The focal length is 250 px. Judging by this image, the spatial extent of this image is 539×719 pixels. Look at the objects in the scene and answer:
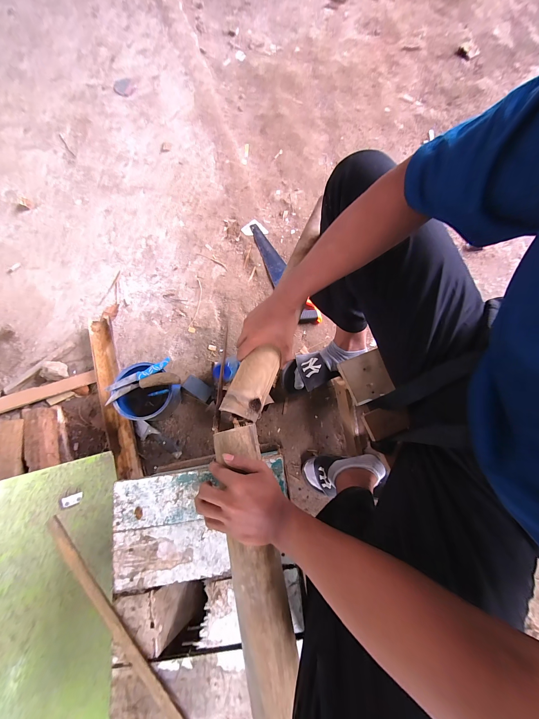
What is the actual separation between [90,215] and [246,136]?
745 millimetres

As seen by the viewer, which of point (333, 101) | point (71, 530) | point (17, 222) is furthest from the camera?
point (333, 101)

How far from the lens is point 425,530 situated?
32.6 centimetres

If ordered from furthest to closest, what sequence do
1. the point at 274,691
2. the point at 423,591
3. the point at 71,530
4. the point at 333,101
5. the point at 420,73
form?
the point at 420,73, the point at 333,101, the point at 71,530, the point at 274,691, the point at 423,591

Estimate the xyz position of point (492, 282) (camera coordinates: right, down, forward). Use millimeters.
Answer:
(838, -290, 926)

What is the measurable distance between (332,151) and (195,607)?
1.56 meters

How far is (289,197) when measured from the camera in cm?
99.2

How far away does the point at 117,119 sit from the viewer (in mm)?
1118

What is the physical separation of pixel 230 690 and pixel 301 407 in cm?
56.0

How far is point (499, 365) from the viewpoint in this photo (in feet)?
0.89

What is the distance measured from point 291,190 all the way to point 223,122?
472mm

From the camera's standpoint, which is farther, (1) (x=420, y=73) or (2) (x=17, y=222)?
(1) (x=420, y=73)

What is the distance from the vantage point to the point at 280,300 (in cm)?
42.3

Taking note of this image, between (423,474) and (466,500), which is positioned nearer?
(466,500)

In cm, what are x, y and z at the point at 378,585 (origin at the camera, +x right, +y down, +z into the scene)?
(10.0, 20.8, 22.7)

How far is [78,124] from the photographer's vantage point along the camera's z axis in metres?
1.06

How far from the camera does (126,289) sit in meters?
0.88

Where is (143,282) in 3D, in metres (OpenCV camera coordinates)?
(-0.457, -0.280, 0.895)

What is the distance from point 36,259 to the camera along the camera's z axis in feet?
3.02

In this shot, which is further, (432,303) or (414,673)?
(432,303)

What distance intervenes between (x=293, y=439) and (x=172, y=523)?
0.42 m

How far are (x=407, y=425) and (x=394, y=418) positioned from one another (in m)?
0.03

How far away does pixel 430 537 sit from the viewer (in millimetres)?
315
